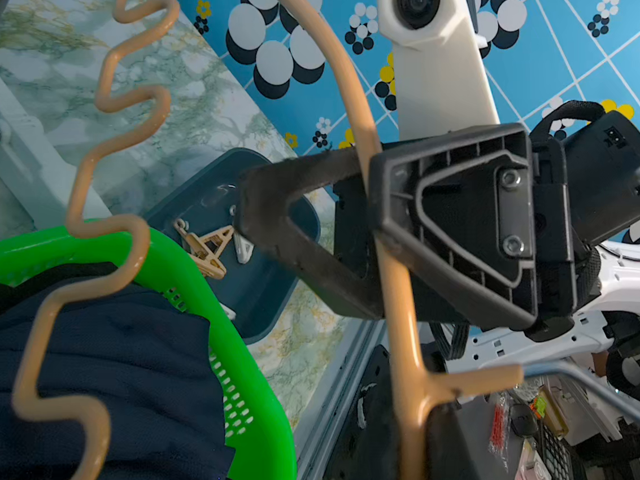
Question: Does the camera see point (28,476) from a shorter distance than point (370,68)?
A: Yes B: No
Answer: A: Yes

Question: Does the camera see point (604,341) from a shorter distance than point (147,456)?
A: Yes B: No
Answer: B: No

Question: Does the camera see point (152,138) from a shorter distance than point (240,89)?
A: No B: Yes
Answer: B: Yes

